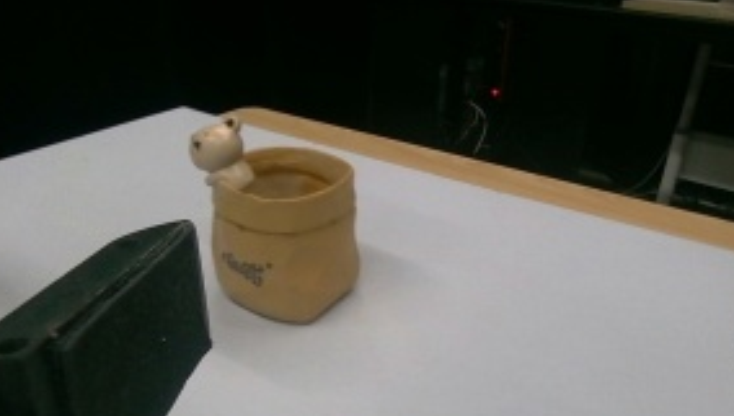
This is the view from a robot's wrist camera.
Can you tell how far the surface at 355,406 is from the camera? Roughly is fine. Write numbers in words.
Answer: ten inches
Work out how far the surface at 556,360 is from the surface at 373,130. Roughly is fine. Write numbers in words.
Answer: fifty-two inches
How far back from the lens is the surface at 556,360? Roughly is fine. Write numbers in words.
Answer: eleven inches
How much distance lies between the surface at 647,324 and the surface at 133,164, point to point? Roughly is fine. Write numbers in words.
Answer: seventeen inches
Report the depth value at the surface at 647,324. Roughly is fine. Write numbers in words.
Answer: twelve inches
